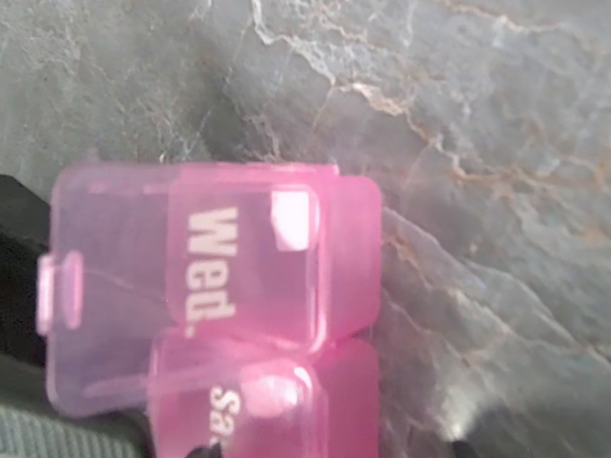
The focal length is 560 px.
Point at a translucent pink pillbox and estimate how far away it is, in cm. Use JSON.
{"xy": [215, 253], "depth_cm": 8.8}
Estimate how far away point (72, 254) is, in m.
0.082
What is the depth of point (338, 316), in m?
0.096
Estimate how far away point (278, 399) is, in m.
0.090
